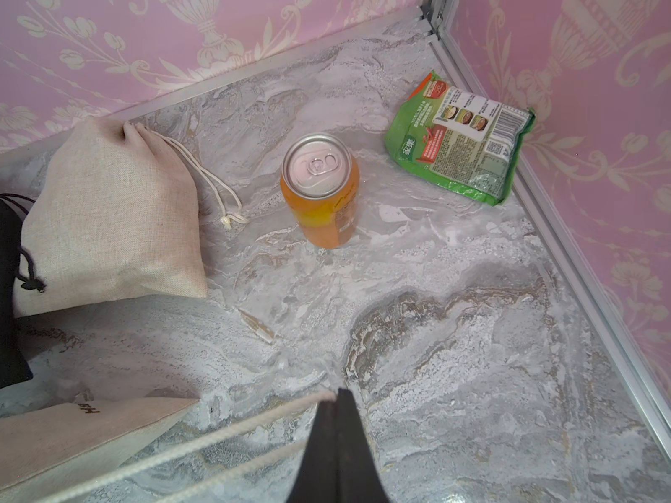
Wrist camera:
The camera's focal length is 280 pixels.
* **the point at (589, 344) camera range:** 28 cm
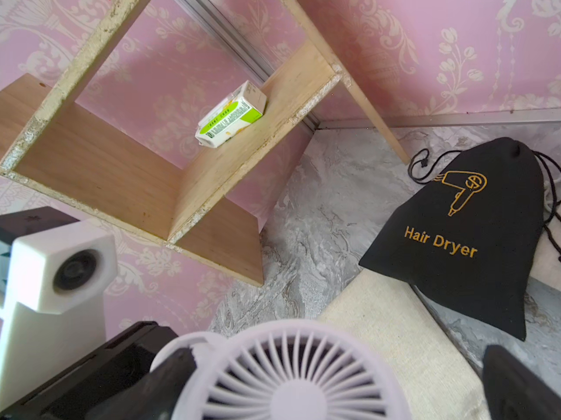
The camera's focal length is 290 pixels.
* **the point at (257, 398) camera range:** 8 cm
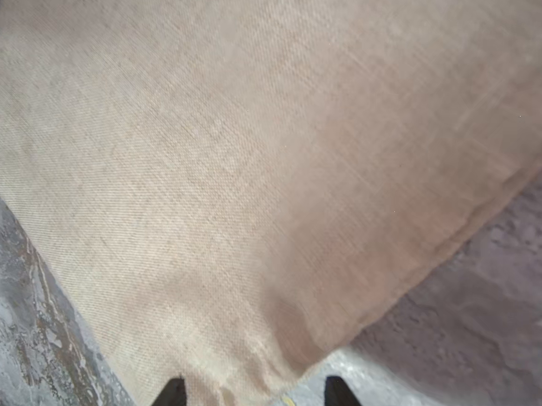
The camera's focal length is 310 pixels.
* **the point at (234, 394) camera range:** 13 cm
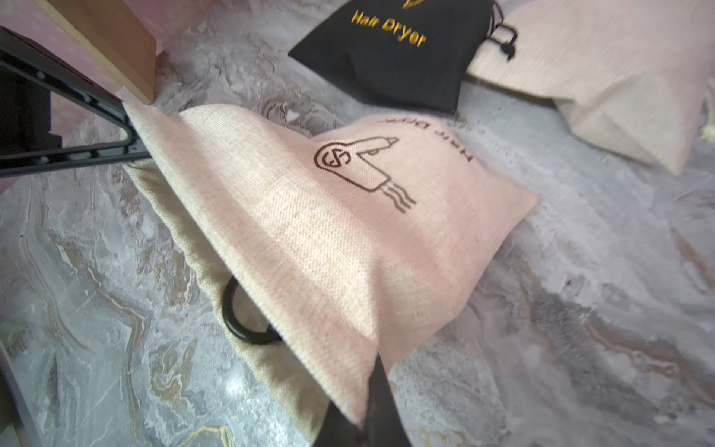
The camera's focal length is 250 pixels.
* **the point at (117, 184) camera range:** 35 cm
